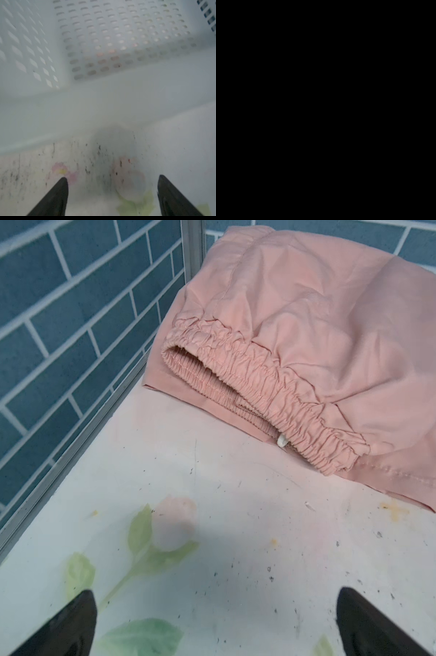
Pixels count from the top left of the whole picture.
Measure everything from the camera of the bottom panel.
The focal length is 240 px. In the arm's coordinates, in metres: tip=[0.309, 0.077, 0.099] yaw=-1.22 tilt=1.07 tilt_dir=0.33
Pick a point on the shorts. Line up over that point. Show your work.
Shorts: at (346, 352)
Spot straight below the gripper: (209, 617)
Error right in the image ≈ 0.118 m
Error up in the image ≈ 0.178 m
Image right, in the arm's axes = (cos(yaw), sin(yaw)) = (cos(-1.22), sin(-1.22)) = (0.344, -0.939)
Image up, in the arm's axes = (-sin(yaw), cos(yaw)) = (0.939, 0.344)
Move = error right × image right + error up × image up = 0.118 × (0.344, -0.939) + 0.178 × (0.939, 0.344) = (0.208, -0.050) m
Target = tip + move = (0.309, 0.077) + (0.208, -0.050) = (0.517, 0.027) m
Length of the move = √(0.208² + (-0.050)²) = 0.214 m
Lined up already (within 0.02 m)? 0.214 ≥ 0.02, so no
